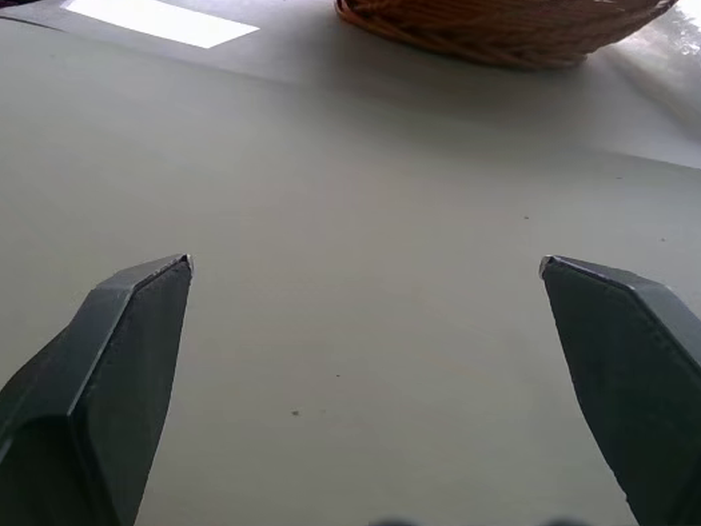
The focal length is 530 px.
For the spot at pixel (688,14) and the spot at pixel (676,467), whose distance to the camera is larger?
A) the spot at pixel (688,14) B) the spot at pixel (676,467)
A)
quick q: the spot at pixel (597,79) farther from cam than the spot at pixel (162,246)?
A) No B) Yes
B)
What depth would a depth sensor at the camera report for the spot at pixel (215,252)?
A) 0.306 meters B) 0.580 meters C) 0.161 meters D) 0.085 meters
C)
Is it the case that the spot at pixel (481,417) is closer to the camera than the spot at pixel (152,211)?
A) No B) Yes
B)
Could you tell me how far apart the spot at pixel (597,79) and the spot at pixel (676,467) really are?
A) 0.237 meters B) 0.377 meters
B)
